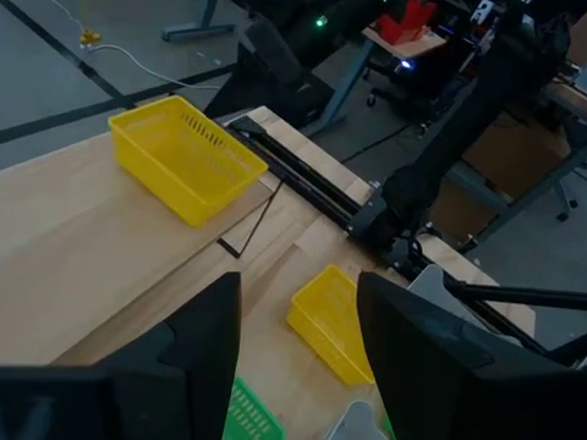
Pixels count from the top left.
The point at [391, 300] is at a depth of 3.5 inches.
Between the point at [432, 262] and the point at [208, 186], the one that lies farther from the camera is the point at [432, 262].
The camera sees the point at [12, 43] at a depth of 77.2 inches.
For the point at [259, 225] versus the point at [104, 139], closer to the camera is the point at [104, 139].
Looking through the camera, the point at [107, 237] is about 15.0 inches away.
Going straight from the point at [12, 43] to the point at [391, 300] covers 101.1 inches.
